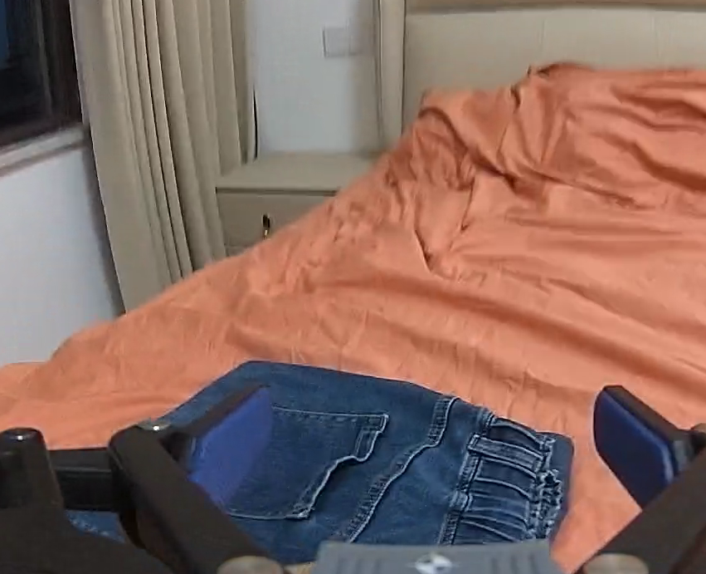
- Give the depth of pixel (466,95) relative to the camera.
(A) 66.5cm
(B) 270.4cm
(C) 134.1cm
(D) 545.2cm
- (C)
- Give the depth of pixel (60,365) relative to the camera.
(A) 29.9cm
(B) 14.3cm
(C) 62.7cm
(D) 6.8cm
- (C)
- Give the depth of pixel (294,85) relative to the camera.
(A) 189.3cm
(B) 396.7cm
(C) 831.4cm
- (A)
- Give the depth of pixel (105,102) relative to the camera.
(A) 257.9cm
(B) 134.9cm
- (B)
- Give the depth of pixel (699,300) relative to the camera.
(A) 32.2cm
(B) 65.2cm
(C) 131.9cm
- (B)
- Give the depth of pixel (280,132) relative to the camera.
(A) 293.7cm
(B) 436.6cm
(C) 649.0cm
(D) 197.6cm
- (D)
